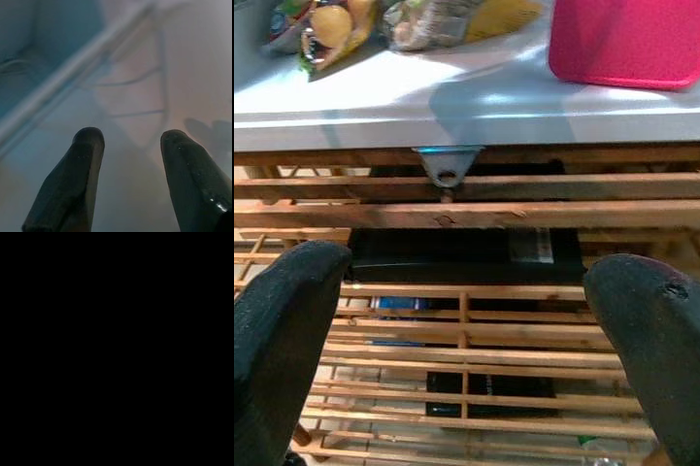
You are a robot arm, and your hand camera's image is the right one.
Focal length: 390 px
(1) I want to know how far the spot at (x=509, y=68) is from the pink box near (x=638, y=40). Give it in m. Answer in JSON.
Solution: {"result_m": 0.08}
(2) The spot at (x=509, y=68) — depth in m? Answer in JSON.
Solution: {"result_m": 0.29}
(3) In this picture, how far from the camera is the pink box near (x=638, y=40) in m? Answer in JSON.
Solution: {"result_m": 0.24}
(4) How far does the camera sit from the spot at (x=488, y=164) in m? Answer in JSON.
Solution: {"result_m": 0.30}
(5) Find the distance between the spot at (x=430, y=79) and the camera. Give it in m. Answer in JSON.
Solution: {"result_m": 0.27}
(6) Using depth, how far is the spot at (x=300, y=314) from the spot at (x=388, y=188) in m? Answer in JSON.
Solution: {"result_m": 0.20}
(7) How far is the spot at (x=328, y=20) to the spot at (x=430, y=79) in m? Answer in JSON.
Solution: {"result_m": 0.10}
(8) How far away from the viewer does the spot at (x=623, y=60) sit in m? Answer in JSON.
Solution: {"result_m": 0.25}
